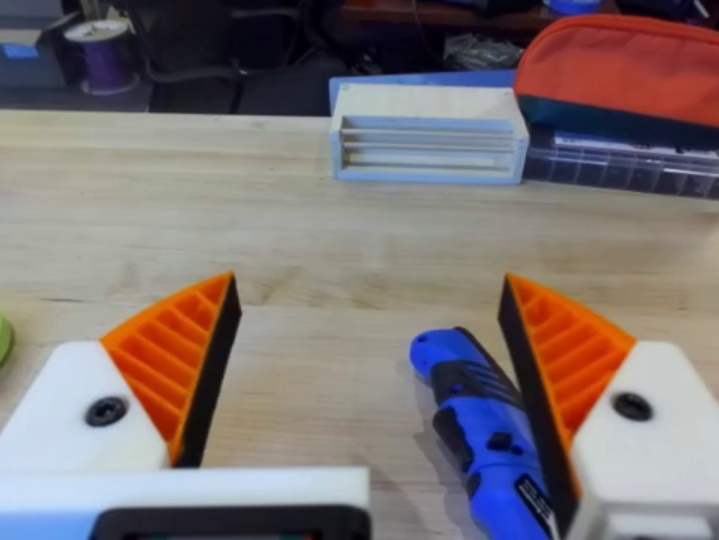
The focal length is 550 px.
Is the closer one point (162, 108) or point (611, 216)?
point (611, 216)

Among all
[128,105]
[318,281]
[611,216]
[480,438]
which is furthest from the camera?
[128,105]

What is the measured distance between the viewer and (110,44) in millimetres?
2746

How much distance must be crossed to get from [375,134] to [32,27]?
303.5cm

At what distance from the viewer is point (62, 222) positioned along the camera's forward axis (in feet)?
1.586

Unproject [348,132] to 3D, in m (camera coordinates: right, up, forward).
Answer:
(-0.010, 0.128, 0.511)

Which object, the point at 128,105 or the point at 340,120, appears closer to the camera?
the point at 340,120

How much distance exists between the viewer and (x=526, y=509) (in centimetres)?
24.9

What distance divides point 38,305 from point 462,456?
1.053 ft

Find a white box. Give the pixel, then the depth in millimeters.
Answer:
(432,134), 515 millimeters

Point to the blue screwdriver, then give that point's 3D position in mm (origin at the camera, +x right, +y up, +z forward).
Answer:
(487,428), at (67, -82, 286)

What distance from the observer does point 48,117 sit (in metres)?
0.642

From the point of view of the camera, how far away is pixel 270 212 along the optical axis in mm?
495

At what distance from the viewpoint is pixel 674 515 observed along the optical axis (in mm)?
99

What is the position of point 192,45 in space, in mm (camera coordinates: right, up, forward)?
(-486, 654, 1590)

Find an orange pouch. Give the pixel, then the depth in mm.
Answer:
[650,75], 495 mm

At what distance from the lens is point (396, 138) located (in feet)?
1.709

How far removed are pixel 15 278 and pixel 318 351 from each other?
0.822ft

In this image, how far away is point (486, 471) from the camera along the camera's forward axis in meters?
0.268

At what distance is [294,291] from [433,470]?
17.1cm
